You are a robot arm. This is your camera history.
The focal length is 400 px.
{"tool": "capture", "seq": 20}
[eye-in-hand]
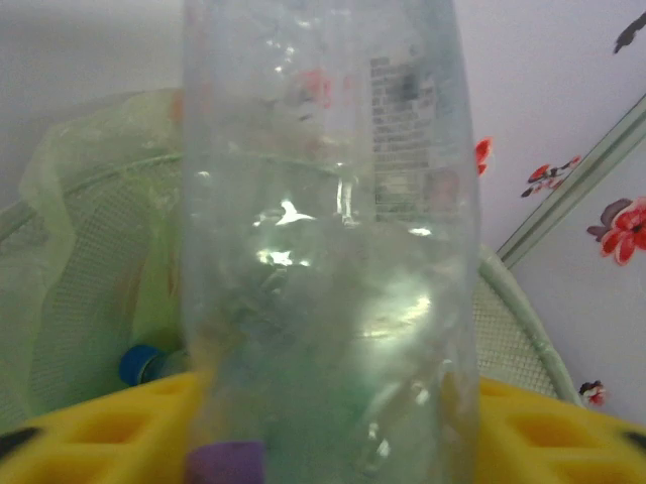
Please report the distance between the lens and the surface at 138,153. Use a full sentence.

The surface at 138,153 lies at roughly 19.8 centimetres from the camera.

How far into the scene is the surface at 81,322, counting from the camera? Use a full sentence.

The distance between the lens and the surface at 81,322 is 21.3 centimetres.

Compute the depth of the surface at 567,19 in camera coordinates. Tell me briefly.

The depth of the surface at 567,19 is 33.3 centimetres.

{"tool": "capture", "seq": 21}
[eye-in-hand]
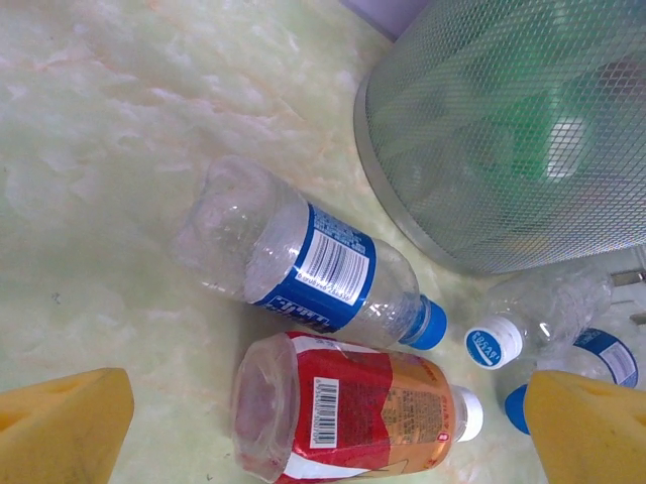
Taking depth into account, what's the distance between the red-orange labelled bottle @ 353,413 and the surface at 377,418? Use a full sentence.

Taking depth into account, the red-orange labelled bottle @ 353,413 and the surface at 377,418 are 1.2 centimetres apart.

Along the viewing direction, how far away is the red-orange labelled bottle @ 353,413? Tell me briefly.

The depth of the red-orange labelled bottle @ 353,413 is 15.8 centimetres.

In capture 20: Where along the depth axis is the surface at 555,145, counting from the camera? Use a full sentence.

Along the camera's viewing axis, the surface at 555,145 is 49.9 centimetres out.

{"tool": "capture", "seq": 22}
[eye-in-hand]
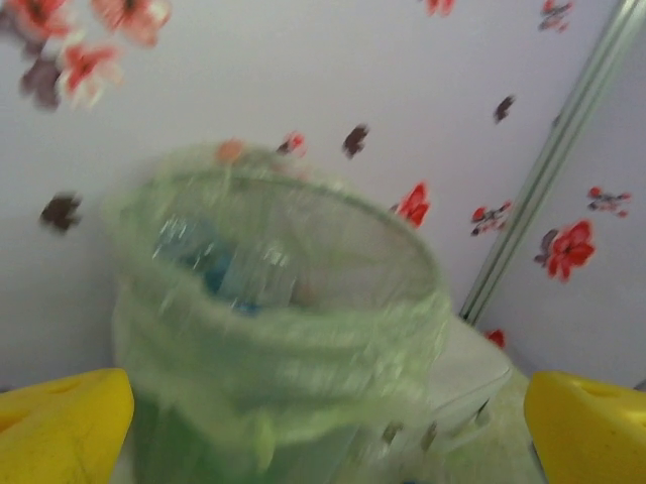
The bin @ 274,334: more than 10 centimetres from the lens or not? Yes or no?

yes

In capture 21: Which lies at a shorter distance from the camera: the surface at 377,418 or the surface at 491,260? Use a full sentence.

In the comparison between the surface at 377,418 and the surface at 491,260, the closer to the camera is the surface at 377,418.

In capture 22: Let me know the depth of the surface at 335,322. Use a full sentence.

The z-distance from the camera to the surface at 335,322 is 21.4 centimetres.

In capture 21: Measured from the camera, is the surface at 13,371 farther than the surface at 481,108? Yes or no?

no

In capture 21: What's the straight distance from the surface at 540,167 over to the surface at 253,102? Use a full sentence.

Going straight from the surface at 540,167 to the surface at 253,102 covers 17.5 centimetres.

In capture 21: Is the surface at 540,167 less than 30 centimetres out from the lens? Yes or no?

yes

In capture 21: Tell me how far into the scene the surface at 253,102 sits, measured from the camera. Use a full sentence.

The surface at 253,102 appears at a camera distance of 25.8 centimetres.

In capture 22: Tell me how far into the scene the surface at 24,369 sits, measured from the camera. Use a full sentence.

The surface at 24,369 has a depth from the camera of 43.3 centimetres.

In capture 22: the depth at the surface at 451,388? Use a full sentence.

The estimated depth of the surface at 451,388 from the camera is 48.9 centimetres.

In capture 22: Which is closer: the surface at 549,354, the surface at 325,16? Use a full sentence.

The surface at 549,354 and the surface at 325,16 differ in depth, and the closer of them is the surface at 325,16.

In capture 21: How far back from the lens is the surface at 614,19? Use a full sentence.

The surface at 614,19 has a depth from the camera of 15.7 centimetres.

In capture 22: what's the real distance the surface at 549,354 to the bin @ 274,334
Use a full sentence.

The real-world distance between the surface at 549,354 and the bin @ 274,334 is approximately 72.0 centimetres.

